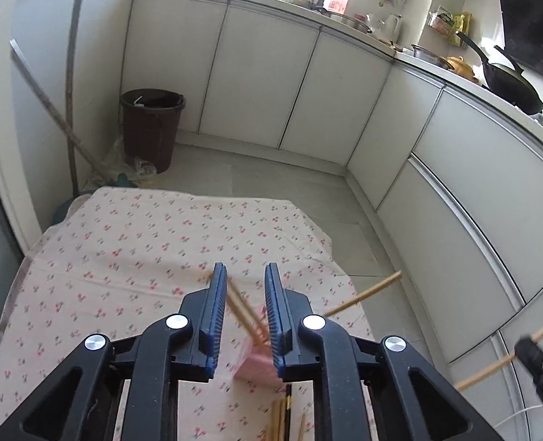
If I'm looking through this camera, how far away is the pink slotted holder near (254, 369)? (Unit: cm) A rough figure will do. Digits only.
28

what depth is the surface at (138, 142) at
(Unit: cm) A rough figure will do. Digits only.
87

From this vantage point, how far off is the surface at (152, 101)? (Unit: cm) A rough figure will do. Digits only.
95

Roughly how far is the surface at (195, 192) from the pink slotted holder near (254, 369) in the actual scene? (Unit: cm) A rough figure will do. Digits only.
83

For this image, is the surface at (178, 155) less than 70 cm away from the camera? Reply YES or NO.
NO

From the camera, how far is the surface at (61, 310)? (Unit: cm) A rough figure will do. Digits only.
29

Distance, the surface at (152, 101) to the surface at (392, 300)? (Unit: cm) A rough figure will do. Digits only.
124

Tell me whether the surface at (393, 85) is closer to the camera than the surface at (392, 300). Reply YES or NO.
NO

